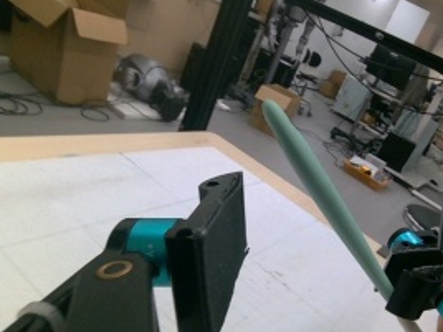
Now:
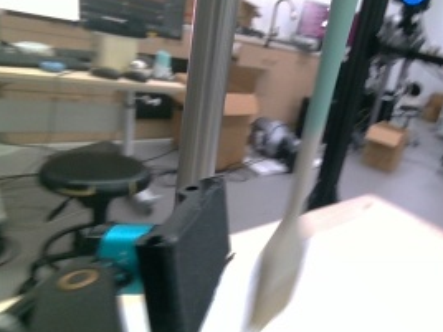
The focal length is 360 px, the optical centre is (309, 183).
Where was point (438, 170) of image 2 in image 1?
[326, 142]
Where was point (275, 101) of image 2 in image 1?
[158, 40]
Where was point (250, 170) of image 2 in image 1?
[114, 111]
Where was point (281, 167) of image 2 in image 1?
[154, 113]
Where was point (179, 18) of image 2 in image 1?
out of view
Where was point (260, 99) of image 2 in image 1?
[135, 31]
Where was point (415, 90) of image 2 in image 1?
[315, 59]
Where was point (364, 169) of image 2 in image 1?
[250, 130]
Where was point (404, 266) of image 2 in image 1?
hidden
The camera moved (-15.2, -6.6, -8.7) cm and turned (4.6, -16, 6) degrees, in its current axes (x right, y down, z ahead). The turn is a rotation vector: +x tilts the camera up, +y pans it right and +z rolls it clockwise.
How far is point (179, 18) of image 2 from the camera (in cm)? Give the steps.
Same point in image 1: out of view, so can't triangulate
Estimated depth: about 176.3 cm
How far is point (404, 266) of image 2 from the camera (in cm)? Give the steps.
Same point in image 1: hidden, so can't triangulate
Estimated depth: about 60.9 cm
